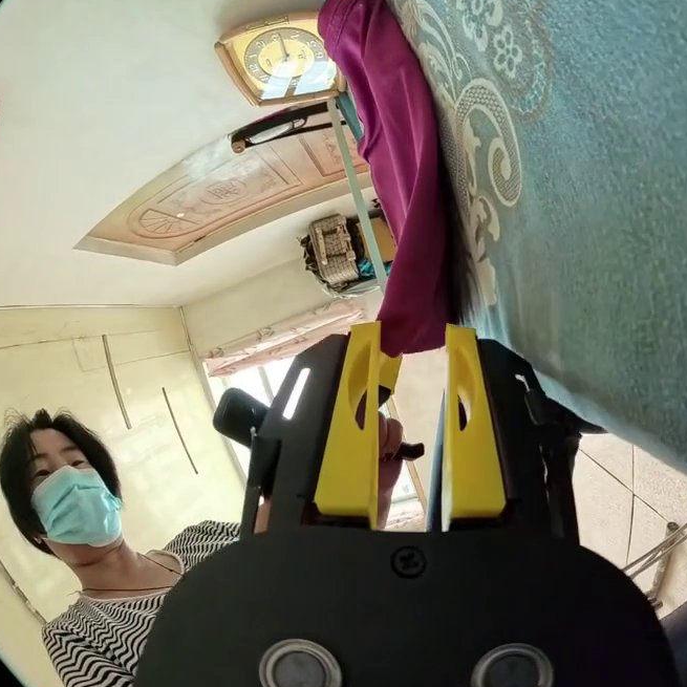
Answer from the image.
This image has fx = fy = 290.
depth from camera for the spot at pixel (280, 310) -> The distance between the camera and the spot at pixel (280, 310) comes out to 3.46 meters.
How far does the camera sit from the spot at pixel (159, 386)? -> In this image, the depth of the spot at pixel (159, 386) is roughly 3.18 meters.
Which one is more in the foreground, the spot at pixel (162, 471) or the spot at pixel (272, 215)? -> Looking at the spot at pixel (162, 471) and the spot at pixel (272, 215), what sits nearer the lens is the spot at pixel (272, 215).
